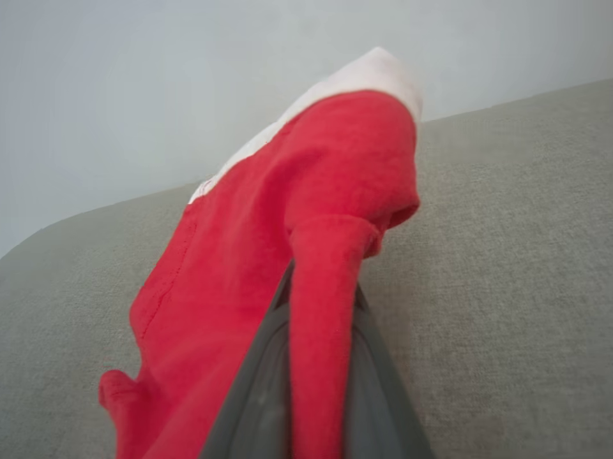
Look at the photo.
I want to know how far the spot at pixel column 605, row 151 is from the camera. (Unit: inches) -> I'd say 7.6 inches.
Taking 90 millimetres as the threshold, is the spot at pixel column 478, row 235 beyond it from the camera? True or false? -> True.
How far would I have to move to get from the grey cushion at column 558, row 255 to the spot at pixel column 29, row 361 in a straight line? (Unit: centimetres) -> Around 37.1 centimetres.
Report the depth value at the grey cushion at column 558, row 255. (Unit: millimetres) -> 151 millimetres from the camera.
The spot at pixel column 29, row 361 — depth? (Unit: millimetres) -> 251 millimetres or so.
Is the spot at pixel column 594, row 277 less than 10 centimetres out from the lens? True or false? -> False.
